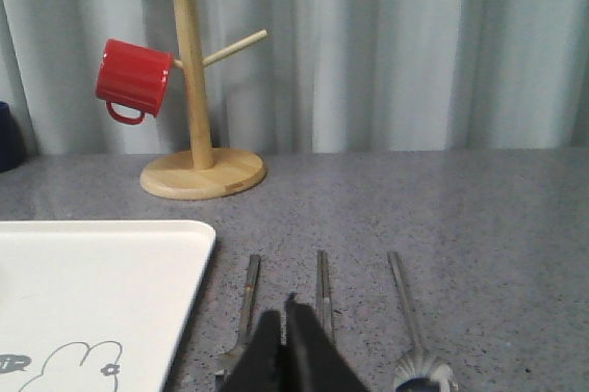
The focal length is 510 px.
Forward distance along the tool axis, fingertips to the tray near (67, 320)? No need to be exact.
22 centimeters more.
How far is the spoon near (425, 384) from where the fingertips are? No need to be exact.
Around 21 centimeters to the spoon near (425, 384).
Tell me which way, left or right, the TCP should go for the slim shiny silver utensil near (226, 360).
Pretty sure it's left.
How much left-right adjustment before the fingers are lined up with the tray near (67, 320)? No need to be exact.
Close to 16 centimeters left.
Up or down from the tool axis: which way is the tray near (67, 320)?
Move the gripper down.
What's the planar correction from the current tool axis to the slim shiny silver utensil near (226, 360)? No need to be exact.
Move 4 centimeters left and 13 centimeters down.
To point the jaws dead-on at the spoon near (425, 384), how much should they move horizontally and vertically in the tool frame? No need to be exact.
Move 8 centimeters right and 13 centimeters down.
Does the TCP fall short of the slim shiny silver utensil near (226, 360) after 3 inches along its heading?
Yes
